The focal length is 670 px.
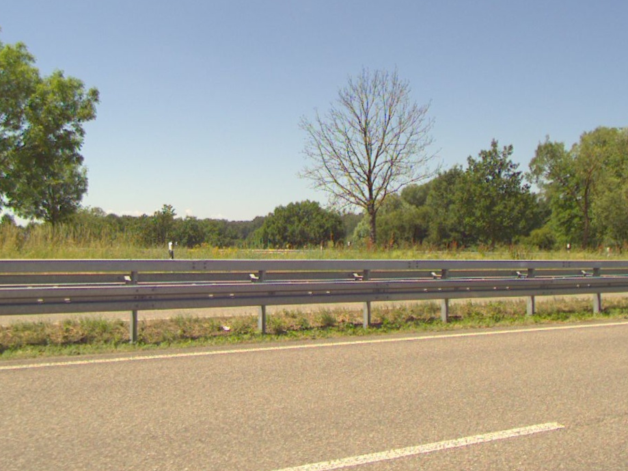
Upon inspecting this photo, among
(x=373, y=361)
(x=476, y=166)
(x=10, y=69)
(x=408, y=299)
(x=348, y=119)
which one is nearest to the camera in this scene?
(x=373, y=361)

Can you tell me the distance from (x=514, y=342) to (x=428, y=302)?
3.44 metres

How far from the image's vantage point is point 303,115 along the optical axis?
36.6 m

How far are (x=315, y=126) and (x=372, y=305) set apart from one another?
83.6ft

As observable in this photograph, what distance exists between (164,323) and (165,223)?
2694 inches

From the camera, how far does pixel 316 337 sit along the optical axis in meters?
8.90

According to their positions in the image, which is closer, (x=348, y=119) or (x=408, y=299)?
(x=408, y=299)

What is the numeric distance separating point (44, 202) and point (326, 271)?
121 ft

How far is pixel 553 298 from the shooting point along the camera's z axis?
1461 cm

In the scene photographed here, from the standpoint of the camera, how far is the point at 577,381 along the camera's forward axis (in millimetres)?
6938

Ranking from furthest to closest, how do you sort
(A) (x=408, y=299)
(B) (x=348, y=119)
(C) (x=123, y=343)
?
(B) (x=348, y=119)
(A) (x=408, y=299)
(C) (x=123, y=343)

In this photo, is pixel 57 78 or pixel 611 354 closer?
pixel 611 354

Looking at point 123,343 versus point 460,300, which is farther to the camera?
point 460,300

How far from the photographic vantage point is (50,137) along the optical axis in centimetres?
2516

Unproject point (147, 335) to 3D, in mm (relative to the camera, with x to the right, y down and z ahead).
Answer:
(-2153, 1245, 8517)

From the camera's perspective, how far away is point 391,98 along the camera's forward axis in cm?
3557

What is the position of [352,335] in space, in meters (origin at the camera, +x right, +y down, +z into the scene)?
(0.49, 1.29, 9.24)

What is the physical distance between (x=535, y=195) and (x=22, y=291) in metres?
50.9

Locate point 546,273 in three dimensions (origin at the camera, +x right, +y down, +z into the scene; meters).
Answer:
(4.34, 0.69, 13.36)

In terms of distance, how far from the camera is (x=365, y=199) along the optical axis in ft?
118

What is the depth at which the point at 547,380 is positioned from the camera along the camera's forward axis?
7019 mm

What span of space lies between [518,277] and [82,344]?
8258mm

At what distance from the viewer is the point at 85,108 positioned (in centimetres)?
2466
